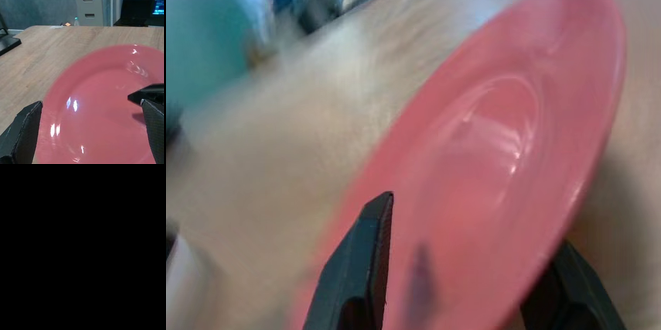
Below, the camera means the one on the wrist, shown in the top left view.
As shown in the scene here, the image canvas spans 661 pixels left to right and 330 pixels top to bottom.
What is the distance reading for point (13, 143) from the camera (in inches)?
2.66

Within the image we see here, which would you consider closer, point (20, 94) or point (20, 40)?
point (20, 94)

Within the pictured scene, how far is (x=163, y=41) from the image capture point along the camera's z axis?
0.421 m

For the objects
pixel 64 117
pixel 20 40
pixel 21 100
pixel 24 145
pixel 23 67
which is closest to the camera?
pixel 24 145

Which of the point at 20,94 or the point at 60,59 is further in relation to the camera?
the point at 60,59

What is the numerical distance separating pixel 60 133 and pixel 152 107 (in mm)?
141

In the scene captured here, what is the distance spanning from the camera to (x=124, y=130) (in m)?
0.187

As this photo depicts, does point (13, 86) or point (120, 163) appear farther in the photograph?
point (13, 86)

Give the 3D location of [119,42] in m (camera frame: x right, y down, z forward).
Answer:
(0.102, -0.107, 0.454)

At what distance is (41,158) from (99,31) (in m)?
0.455

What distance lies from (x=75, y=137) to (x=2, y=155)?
0.469ft

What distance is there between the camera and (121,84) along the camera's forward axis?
230 millimetres

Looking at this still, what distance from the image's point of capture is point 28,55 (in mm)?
489

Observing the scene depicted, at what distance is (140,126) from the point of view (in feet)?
0.605

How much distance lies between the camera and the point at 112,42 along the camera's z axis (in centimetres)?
46.6

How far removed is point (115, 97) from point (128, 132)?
0.051m

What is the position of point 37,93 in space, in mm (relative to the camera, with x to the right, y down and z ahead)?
(-90, 24, 328)

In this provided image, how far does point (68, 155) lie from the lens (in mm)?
183

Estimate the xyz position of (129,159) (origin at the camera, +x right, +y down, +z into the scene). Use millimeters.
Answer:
(48, 77, 164)

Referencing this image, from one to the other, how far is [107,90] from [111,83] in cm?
1.3

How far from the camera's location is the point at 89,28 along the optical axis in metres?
0.582

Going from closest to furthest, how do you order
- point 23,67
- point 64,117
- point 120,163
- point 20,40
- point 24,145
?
point 24,145 → point 120,163 → point 64,117 → point 23,67 → point 20,40

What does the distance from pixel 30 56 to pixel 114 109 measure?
353 millimetres
